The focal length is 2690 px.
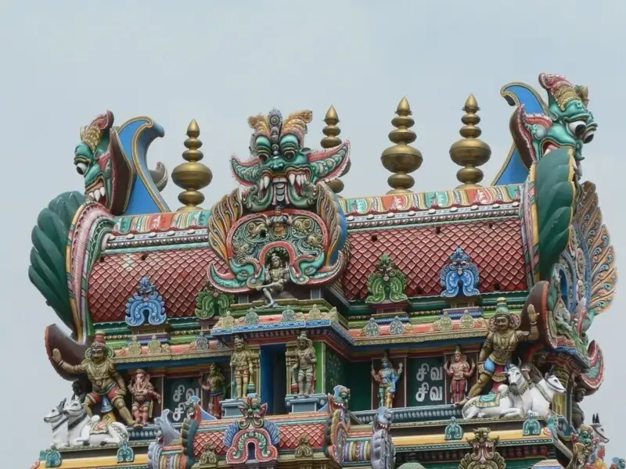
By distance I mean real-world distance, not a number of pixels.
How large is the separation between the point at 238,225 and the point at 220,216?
45 cm

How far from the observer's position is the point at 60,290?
5306 centimetres

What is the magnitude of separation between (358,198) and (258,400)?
588cm

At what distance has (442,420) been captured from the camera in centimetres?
5000

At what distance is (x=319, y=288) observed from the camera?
166 feet

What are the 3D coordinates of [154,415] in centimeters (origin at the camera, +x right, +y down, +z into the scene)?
(-308, 352, 5222)

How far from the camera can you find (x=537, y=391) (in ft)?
163

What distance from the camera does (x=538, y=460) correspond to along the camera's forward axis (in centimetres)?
4875

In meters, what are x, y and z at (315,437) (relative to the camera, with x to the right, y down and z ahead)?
(0.05, 3.65, 48.34)

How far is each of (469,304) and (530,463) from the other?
12.0ft

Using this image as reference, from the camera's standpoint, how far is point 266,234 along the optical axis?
5103cm

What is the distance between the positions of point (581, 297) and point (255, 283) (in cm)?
647

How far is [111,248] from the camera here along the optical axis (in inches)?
2111

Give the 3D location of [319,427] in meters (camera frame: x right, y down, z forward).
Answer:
(0.12, 3.48, 48.47)

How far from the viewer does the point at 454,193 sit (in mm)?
52000

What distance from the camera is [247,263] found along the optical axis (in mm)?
50812

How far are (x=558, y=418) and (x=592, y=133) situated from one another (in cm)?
579

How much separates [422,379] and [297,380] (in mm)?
2607
